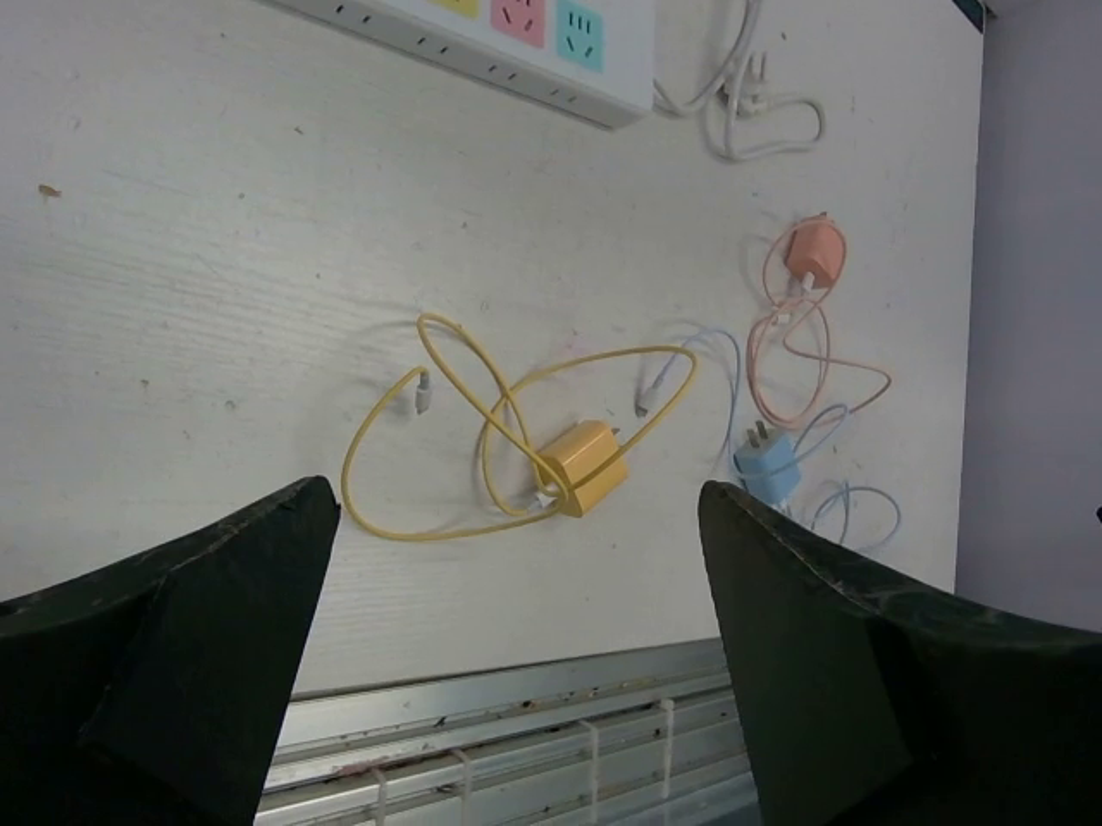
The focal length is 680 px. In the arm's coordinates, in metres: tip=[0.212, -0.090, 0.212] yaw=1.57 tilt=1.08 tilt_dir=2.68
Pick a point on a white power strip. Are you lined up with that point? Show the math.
White power strip: at (575, 55)
Spot straight below the gripper: (253, 465)
Error right in the image ≈ 0.157 m
Error up in the image ≈ 0.225 m
Image right, in the arm's axes = (cos(yaw), sin(yaw)) = (cos(1.57), sin(1.57)) = (0.001, 1.000)
Image up, in the arm's axes = (-sin(yaw), cos(yaw)) = (-1.000, 0.001)
Move = error right · image right + error up · image up = 0.157 · (0.001, 1.000) + 0.225 · (-1.000, 0.001) = (-0.225, 0.157) m
New position = tip + move = (0.212, -0.090) + (-0.225, 0.157) = (-0.013, 0.067) m
Distance to move = √((-0.225)² + 0.157²) = 0.274 m
Lined up (within 0.02 m)? 0.274 ≥ 0.02, so no
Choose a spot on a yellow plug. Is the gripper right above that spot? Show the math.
Yellow plug: at (588, 446)
Spot straight below the gripper: (253, 465)
Error right in the image ≈ 0.177 m
Error up in the image ≈ 0.007 m
Image right, in the arm's axes = (cos(yaw), sin(yaw)) = (cos(1.57), sin(1.57)) = (0.001, 1.000)
Image up, in the arm's axes = (-sin(yaw), cos(yaw)) = (-1.000, 0.001)
Move = error right · image right + error up · image up = 0.177 · (0.001, 1.000) + 0.007 · (-1.000, 0.001) = (-0.007, 0.177) m
New position = tip + move = (0.212, -0.090) + (-0.007, 0.177) = (0.205, 0.087) m
Distance to move = √((-0.007)² + 0.177²) = 0.177 m
Lined up (within 0.02 m)? 0.177 ≥ 0.02, so no
